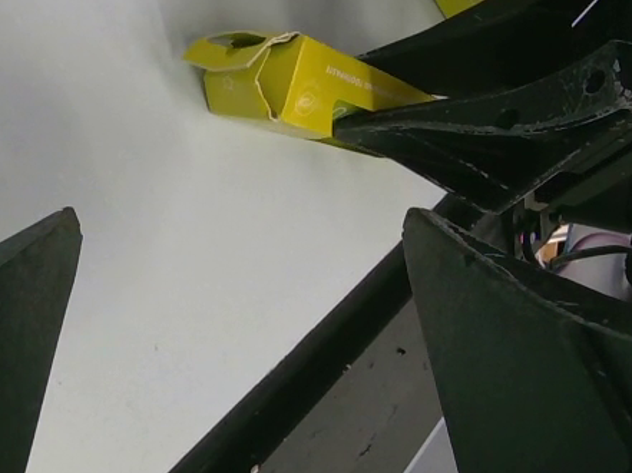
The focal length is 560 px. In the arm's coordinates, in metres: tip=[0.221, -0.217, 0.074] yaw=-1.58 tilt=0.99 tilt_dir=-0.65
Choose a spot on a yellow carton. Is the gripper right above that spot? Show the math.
Yellow carton: at (290, 83)
Spot straight below the gripper: (114, 187)
Error right in the image ≈ 0.050 m
Error up in the image ≈ 0.036 m
Image right, in the arm's axes = (cos(yaw), sin(yaw)) = (cos(-1.58), sin(-1.58)) = (-0.009, -1.000)
Image up, in the arm's axes = (-sin(yaw), cos(yaw)) = (1.000, -0.009)
Move = error right × image right + error up × image up = 0.050 × (-0.009, -1.000) + 0.036 × (1.000, -0.009) = (0.036, -0.050) m
New position = tip + move = (0.221, -0.217) + (0.036, -0.050) = (0.257, -0.267) m
Length of the move = √(0.036² + (-0.050)²) = 0.062 m
Lined up (within 0.02 m)? 0.062 ≥ 0.02, so no
